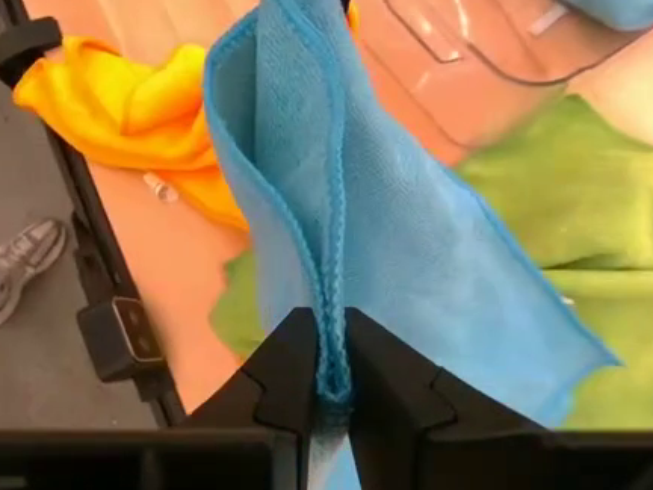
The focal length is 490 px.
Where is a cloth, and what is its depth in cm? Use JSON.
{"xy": [118, 105], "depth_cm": 32.2}
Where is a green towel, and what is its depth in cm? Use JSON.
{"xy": [643, 230], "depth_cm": 27.5}
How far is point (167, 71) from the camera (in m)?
0.32
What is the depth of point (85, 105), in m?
0.33
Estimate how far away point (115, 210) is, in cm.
35.6
